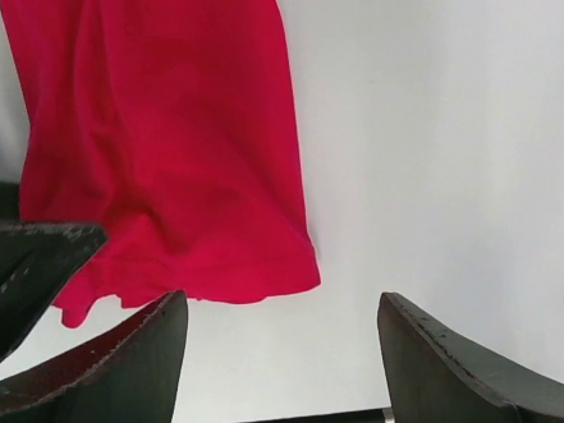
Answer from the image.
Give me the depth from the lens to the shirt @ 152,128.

273 mm.

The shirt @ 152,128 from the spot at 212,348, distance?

151 mm.

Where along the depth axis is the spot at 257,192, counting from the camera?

281 mm.

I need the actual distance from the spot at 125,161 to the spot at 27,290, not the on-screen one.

86 mm.

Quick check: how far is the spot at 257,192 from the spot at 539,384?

213 mm.

